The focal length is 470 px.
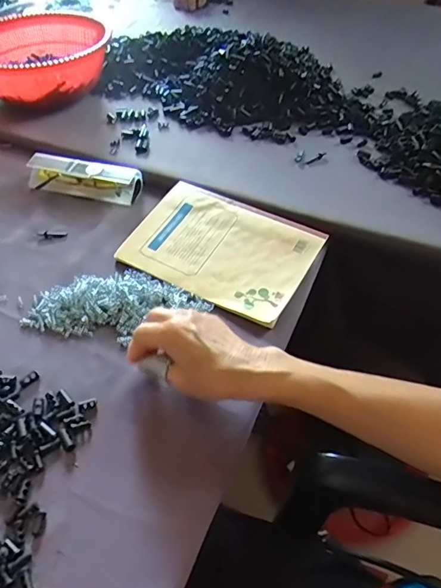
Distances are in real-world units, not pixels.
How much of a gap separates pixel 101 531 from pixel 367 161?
0.567 metres

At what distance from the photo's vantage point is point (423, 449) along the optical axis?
36.6cm

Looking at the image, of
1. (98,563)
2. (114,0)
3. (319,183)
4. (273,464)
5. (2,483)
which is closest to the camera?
(98,563)

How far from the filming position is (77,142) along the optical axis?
0.711 metres

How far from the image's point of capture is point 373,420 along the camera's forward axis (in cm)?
37.2

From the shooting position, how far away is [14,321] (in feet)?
1.623

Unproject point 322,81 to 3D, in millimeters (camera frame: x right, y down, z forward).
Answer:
(174, -362, 798)

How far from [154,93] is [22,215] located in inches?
13.71

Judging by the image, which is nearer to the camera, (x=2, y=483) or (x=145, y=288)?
(x=2, y=483)

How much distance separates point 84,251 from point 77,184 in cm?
12.9

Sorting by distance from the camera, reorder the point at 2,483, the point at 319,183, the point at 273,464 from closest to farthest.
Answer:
the point at 2,483
the point at 319,183
the point at 273,464

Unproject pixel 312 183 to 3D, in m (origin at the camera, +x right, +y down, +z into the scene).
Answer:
(0.126, -0.151, 0.637)

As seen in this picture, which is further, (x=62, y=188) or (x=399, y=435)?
(x=62, y=188)

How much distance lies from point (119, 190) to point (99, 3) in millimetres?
852

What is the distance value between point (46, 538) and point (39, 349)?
0.181 metres

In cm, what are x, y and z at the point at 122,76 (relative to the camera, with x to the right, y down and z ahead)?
(-17.5, -38.9, 83.4)

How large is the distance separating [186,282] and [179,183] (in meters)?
0.170

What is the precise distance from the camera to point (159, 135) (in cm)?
71.4

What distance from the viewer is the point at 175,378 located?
1.270 ft

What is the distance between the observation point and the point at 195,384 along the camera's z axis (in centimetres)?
38.0

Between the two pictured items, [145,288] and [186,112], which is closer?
[145,288]

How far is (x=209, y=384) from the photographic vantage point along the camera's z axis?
37.6 cm

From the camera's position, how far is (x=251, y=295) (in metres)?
0.505
